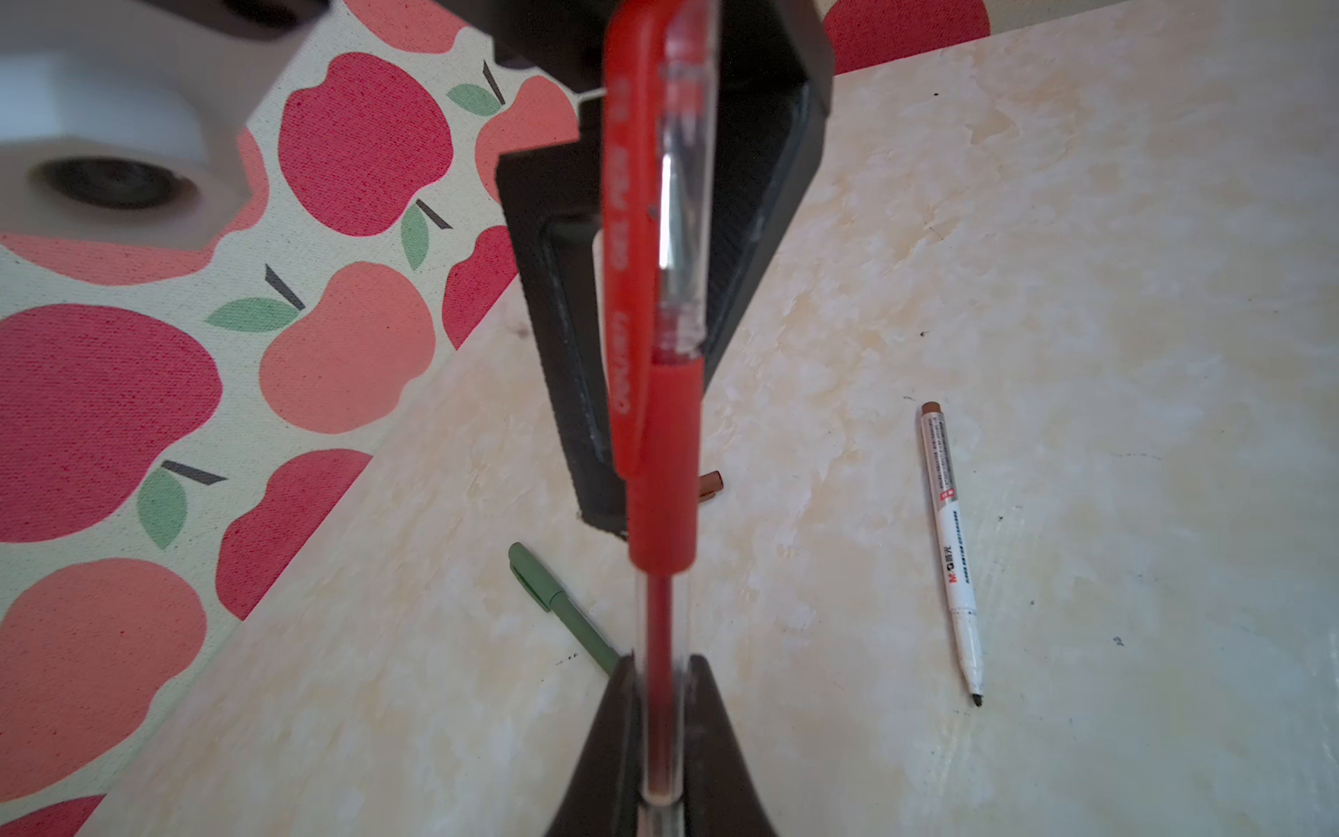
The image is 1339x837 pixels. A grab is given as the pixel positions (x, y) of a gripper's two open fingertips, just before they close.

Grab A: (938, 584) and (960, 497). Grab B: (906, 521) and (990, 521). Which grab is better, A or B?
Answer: B

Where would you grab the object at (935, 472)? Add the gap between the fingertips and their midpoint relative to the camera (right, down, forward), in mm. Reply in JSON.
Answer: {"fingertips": [[909, 533], [990, 532]], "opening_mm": 33, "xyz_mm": [134, 54, 218]}

